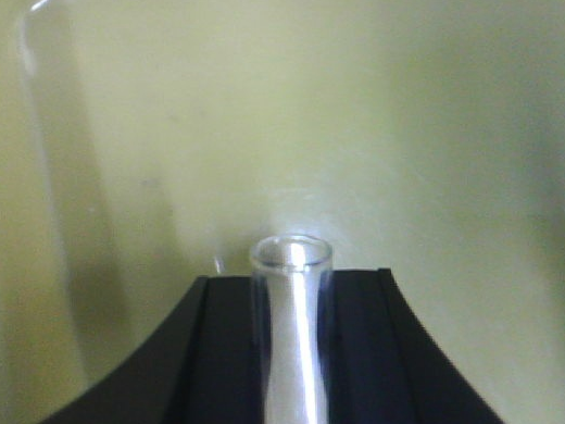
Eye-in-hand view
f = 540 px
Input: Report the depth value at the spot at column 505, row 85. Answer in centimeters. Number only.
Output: 18.9
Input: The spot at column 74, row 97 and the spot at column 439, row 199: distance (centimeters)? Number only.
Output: 11.7
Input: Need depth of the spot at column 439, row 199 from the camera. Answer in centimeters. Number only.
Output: 18.0
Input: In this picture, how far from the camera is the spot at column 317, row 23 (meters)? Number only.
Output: 0.165
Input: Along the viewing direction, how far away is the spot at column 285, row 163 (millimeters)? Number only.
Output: 161
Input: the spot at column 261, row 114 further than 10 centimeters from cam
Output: Yes.
